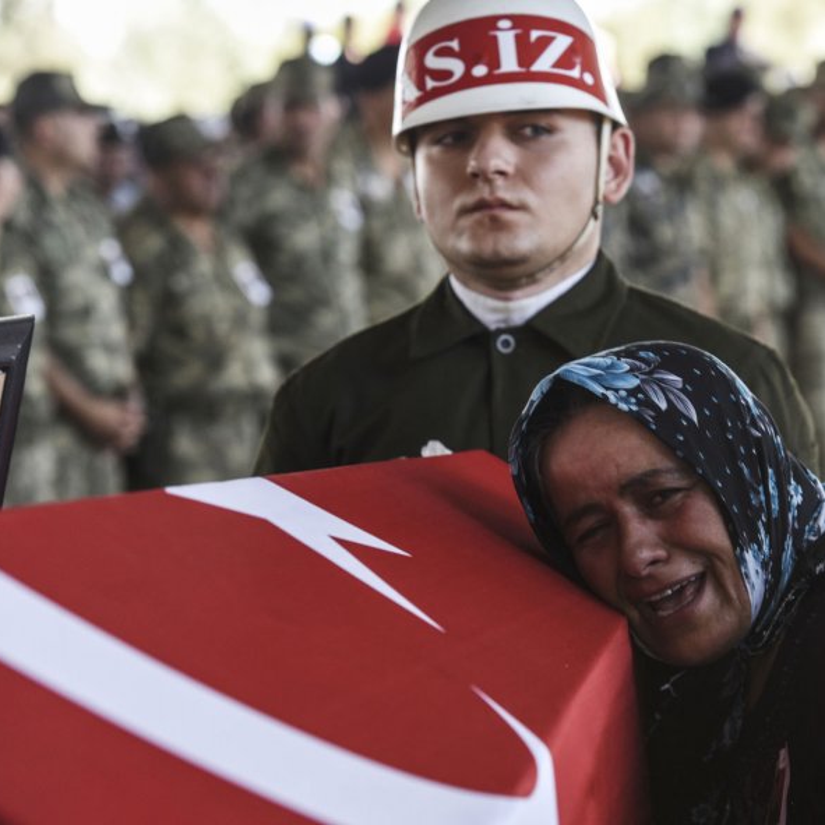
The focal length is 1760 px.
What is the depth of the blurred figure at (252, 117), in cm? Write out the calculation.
Edge pixels: (254, 84), (256, 158)
Actual size ≈ 36.4 cm
Size in pixels = √((256 − 254)² + (158 − 84)²) = 74 px
Depth = focal length × actual size ÷ size in pixels = 1760 × 36.4 ÷ 74 = 865.7 cm
